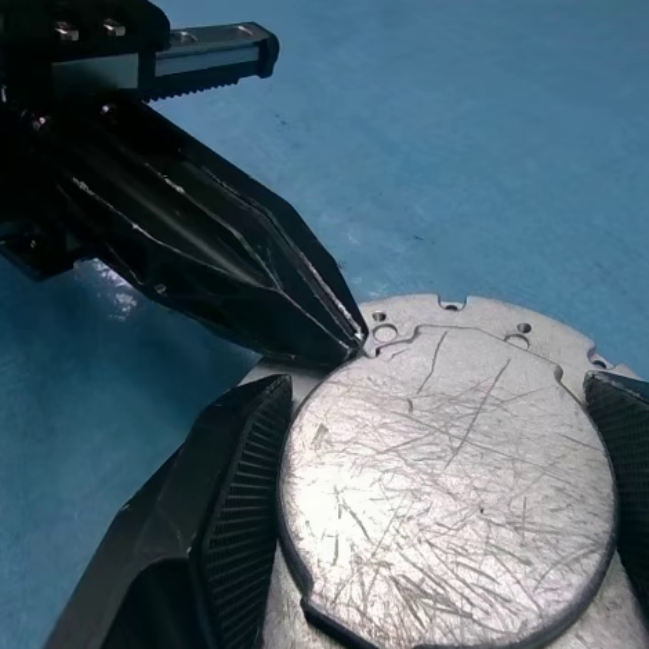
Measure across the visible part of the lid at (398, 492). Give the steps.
True span ≈ 5.1 cm
Edges: (279, 492), (612, 492)
Span in pixels = 612 - 279 = 333 px
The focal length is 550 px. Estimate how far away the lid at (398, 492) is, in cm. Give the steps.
Distance = focal length × true span / span in pixels = 550 × 5.1 / 333 = 8.4 cm
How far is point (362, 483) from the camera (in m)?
0.084
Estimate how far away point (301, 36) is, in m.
0.318
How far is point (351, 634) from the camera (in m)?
0.069
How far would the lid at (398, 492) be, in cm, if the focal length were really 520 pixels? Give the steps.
Distance = focal length × true span / span in pixels = 520 × 5.1 / 333 = 8.0 cm
